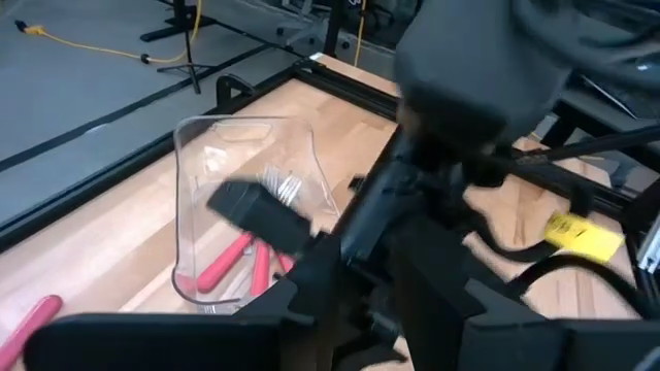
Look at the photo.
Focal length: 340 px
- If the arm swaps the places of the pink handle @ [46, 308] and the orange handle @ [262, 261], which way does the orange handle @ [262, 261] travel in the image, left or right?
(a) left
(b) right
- a
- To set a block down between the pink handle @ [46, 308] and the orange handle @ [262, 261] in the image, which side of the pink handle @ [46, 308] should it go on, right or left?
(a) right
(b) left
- a
